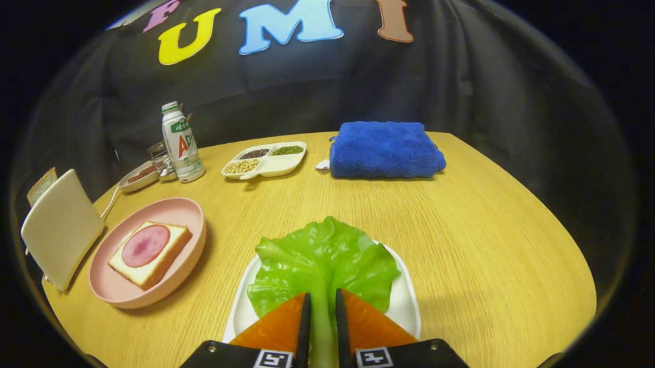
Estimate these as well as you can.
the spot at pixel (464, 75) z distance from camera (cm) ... 56.1
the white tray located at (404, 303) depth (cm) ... 12.9
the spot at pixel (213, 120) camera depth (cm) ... 69.9
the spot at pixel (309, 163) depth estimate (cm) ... 41.5
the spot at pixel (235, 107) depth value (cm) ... 68.2
